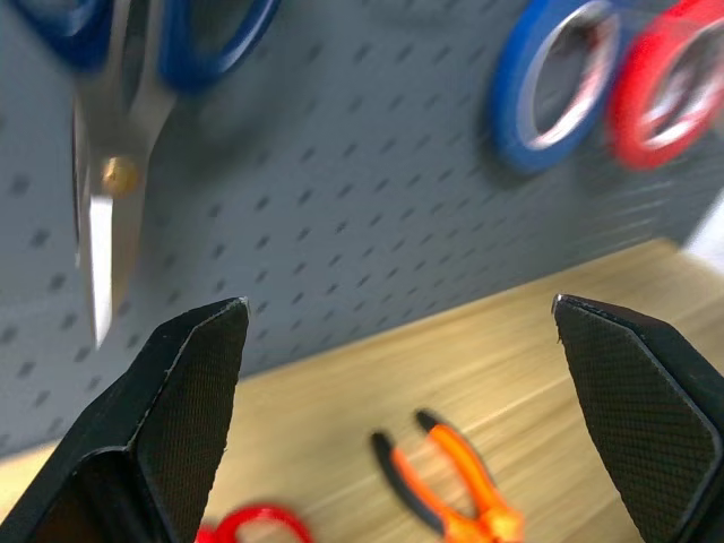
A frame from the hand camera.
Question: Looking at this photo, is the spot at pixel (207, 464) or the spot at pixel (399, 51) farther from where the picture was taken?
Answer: The spot at pixel (399, 51).

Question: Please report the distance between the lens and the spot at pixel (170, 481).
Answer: Approximately 2.5 inches.

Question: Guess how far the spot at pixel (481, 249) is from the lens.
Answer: Approximately 14.5 inches.

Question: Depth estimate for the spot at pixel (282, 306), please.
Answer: Approximately 11.5 inches.

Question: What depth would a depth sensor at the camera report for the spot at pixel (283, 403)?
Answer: Approximately 12.1 inches.

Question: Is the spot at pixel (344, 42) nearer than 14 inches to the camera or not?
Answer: Yep.

